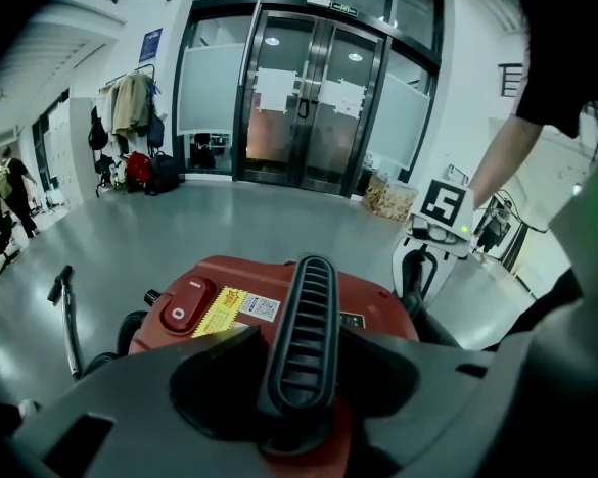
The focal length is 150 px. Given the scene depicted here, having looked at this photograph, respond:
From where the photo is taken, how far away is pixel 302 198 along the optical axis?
72.50 inches

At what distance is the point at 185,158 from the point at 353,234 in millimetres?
2450

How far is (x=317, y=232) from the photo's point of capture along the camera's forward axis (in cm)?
119.9

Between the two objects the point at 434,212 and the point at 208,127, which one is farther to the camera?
the point at 208,127

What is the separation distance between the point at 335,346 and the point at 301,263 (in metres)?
0.056

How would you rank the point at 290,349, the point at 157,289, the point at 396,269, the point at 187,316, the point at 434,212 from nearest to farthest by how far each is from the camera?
1. the point at 290,349
2. the point at 187,316
3. the point at 434,212
4. the point at 396,269
5. the point at 157,289

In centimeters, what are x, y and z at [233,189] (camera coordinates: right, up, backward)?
(-77.2, 59.8, -171.1)

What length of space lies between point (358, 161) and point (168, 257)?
7.534 feet

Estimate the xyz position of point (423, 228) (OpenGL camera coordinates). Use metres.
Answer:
(0.176, 0.017, -0.185)

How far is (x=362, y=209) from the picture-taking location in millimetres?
1953

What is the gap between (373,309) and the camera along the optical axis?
0.375 ft

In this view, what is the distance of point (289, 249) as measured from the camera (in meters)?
0.942

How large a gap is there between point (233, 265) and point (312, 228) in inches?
43.24

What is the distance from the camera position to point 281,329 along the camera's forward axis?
73mm

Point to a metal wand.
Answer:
(67, 315)

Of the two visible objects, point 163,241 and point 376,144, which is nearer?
point 163,241

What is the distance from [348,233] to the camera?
1.297 metres

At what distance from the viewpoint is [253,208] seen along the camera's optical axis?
1.351 meters
